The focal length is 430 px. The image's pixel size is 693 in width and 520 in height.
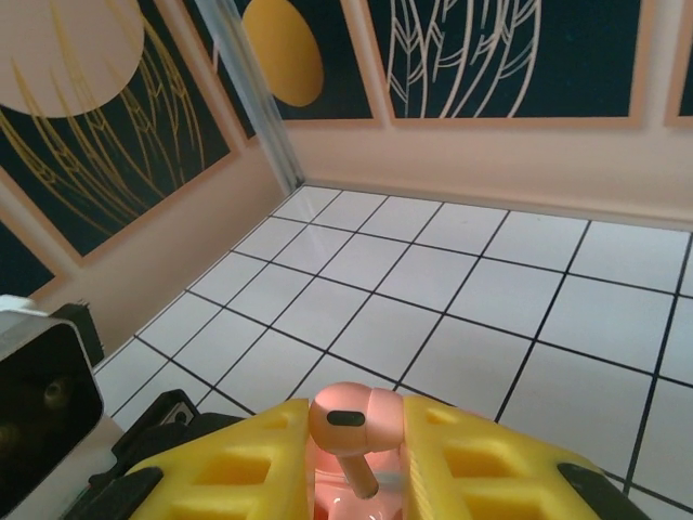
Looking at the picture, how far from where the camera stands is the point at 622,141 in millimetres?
485

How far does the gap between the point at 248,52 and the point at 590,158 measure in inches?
22.37

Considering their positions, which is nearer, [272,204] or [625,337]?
[625,337]

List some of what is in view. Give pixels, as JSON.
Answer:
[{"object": "case", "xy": [363, 501]}]

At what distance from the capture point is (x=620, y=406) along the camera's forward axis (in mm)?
348

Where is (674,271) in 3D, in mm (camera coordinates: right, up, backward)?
(332, -7, -429)

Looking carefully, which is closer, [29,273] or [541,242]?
[541,242]

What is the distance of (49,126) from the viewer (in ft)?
1.854

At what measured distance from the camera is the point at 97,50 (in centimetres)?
59.2

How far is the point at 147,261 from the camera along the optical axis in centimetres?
69.7

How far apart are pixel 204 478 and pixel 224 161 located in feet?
2.519

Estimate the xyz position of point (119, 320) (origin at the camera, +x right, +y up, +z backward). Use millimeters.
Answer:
(-360, -88, -675)

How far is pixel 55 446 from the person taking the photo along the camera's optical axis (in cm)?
11.9

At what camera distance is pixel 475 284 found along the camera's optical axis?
0.500 metres

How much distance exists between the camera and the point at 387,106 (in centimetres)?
64.9

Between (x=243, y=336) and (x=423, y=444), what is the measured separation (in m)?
0.511

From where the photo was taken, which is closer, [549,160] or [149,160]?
[549,160]

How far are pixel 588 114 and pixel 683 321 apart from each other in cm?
24.8
